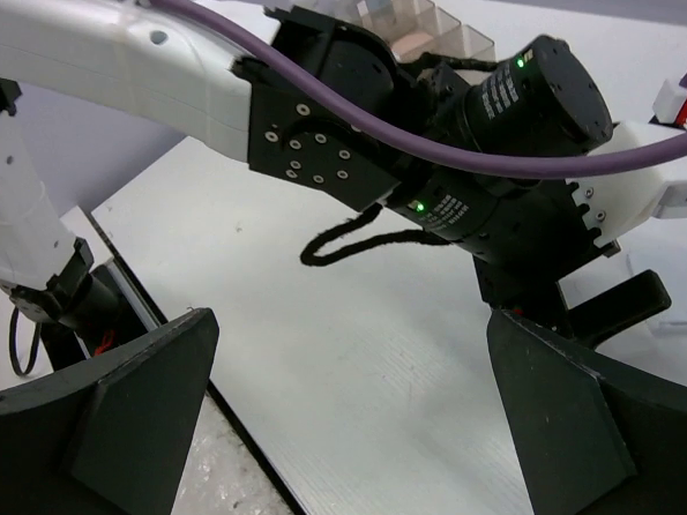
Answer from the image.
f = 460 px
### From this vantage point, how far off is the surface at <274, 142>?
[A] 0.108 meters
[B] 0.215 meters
[B]

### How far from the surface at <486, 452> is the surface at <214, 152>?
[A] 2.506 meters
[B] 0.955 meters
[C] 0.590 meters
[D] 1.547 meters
[C]

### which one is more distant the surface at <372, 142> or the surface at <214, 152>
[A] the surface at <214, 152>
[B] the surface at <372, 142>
[A]

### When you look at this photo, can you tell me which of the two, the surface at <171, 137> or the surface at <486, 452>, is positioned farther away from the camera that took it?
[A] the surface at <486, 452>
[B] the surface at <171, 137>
[B]

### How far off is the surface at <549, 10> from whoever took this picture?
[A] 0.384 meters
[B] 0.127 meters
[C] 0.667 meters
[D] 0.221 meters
[C]

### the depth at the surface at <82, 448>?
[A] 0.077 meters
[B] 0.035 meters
[A]

